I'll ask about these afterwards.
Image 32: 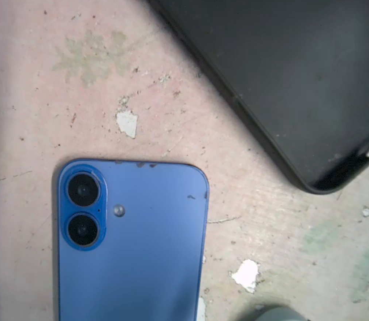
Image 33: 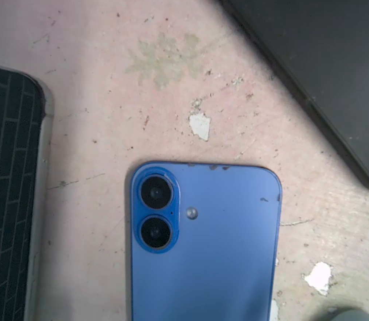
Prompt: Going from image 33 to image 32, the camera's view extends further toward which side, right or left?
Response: Right.

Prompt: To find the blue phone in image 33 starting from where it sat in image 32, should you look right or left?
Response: Right.

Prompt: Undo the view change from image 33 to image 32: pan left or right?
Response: Left.

